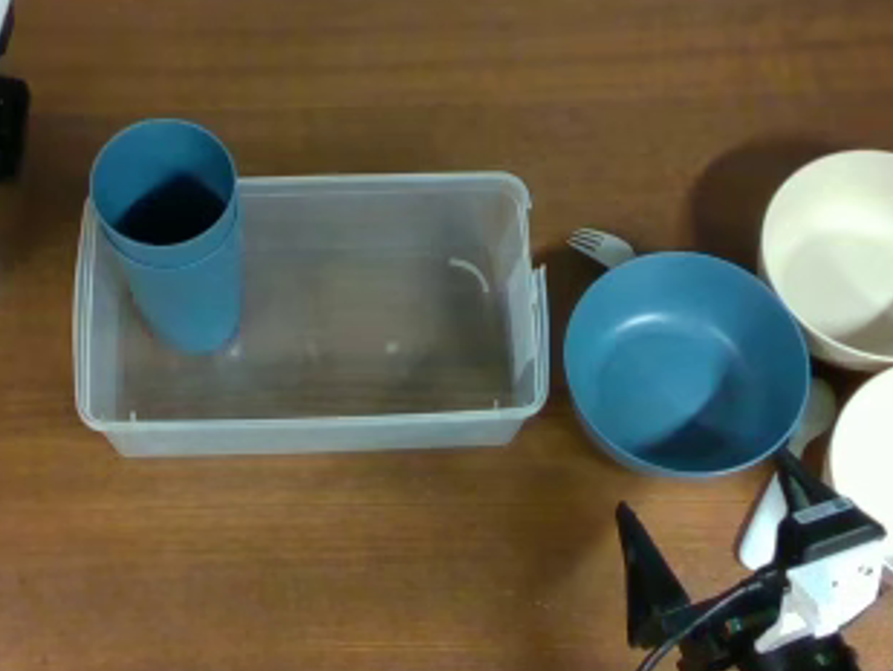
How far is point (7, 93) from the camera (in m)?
0.77
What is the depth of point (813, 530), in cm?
76.8
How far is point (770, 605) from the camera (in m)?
0.69
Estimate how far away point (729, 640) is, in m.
0.68
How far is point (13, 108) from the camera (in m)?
0.77
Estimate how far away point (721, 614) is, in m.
0.69
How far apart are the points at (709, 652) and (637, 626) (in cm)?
5.2
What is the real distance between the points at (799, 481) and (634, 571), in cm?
10.7
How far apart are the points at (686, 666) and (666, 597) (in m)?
0.06
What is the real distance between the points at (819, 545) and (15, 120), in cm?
52.8
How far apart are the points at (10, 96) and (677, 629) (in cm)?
48.0
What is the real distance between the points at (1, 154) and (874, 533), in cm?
53.1
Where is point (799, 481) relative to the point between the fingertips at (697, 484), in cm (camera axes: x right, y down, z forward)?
5.3, -0.3, -1.5
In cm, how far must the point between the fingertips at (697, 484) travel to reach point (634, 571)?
6.5
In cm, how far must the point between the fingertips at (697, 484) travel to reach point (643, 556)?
7.2
